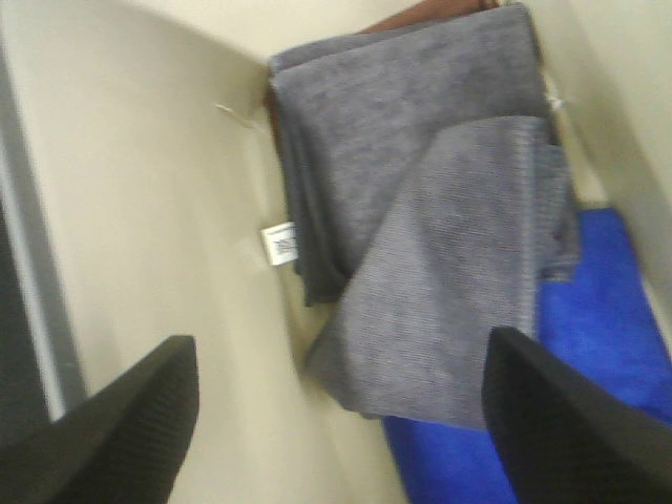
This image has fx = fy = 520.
Please estimate how far the blue cloth seen at 588,347 lies ahead of the gripper tips along its pointing axis. Give it in metres.
0.159m
Is the gripper pointing at the brown cloth seen at 420,16 tightly enough, meaning within 0.05m? True or false?
false
gripper to the tag seen at 279,242: go left or go right?
left
For this image, determine the depth of the tag seen at 279,242. Give it in metres.
0.365m
What lateral correction lines the TCP up with the blue cloth seen at 588,347? Give it in metres.
right by 0.150m
What distance along the pointing axis separates the jaws from the brown cloth seen at 420,16? Give it in metres.
0.281m
